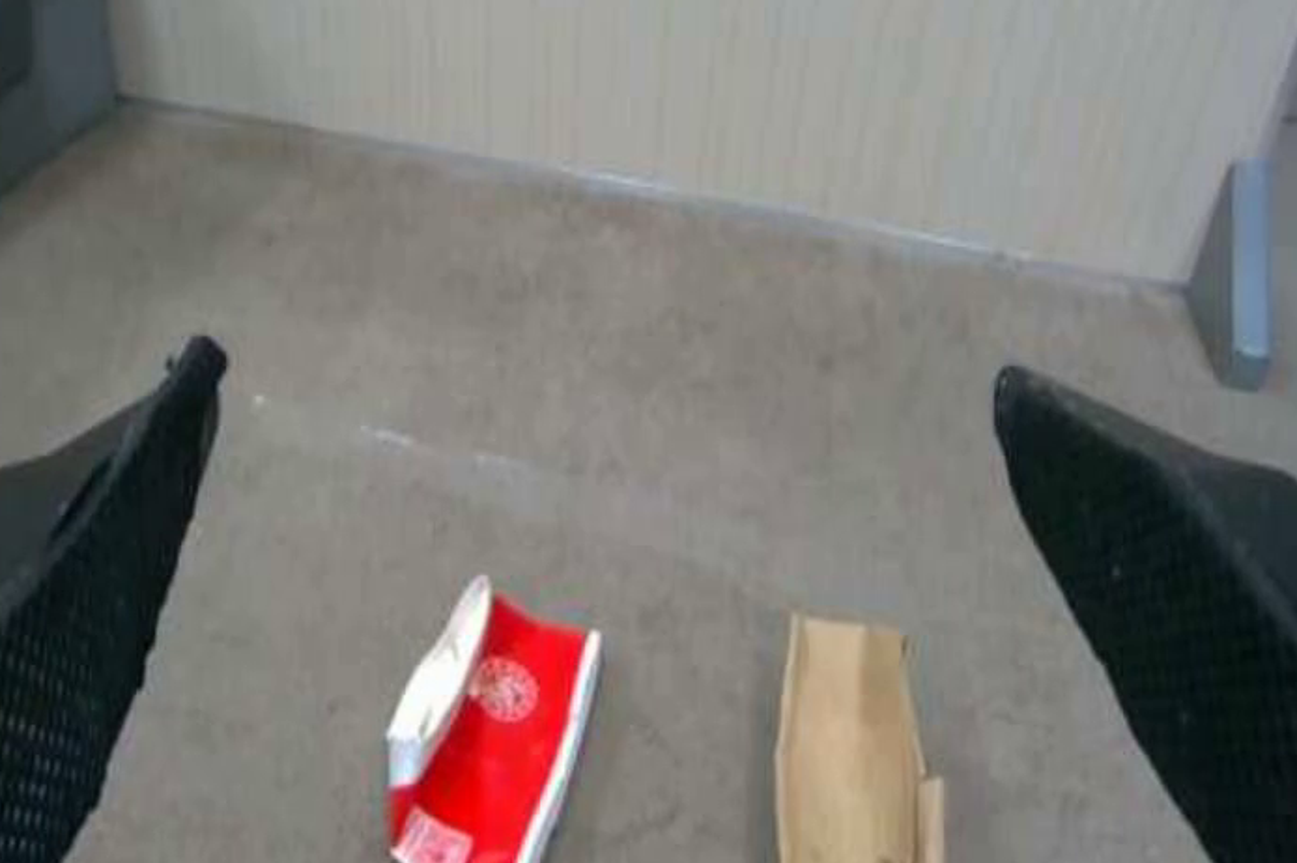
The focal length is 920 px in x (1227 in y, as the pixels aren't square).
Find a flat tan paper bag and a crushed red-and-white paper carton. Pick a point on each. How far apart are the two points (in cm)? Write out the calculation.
Flat tan paper bag: at (849, 802), depth ≈ 47.1 cm
Crushed red-and-white paper carton: at (488, 761), depth ≈ 50.3 cm
Difference across the image ≈ 18.8 cm
Depth difference = 50.3 − 47.1 = 3.2 cm
Straight-line distance = √(difference across the image² + depth difference²) = √(18.8² + 3.2²) = 19.1 cm
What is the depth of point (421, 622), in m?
0.60
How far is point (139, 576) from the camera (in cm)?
10.4
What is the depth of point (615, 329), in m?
0.85
